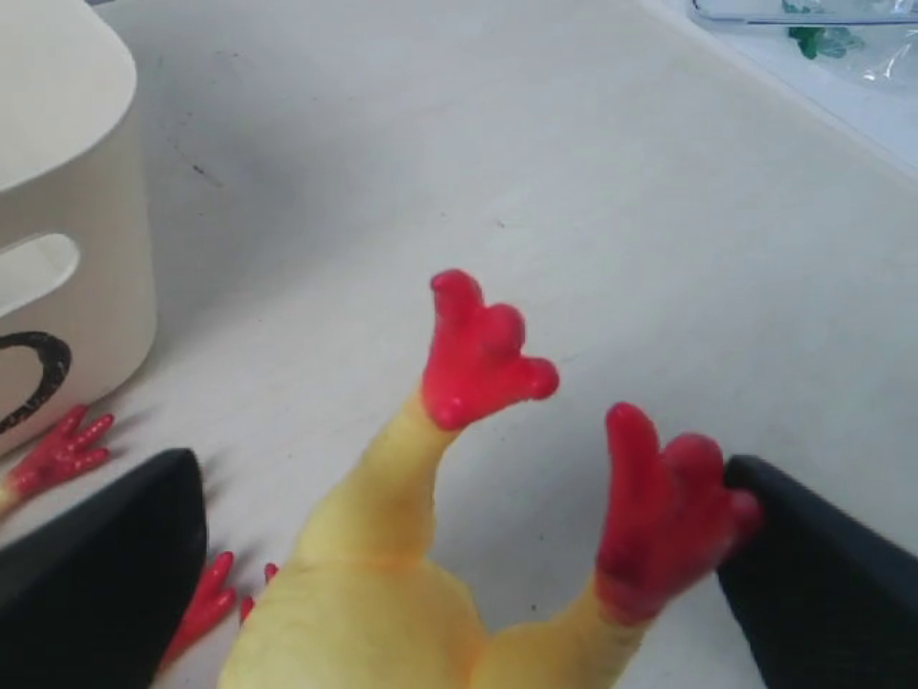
[INFO] forward gap from fingertips along the gripper's axis to the cream plastic X-marked bin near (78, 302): 14 cm
[INFO] left/right shift for the cream plastic X-marked bin: 14 cm to the left
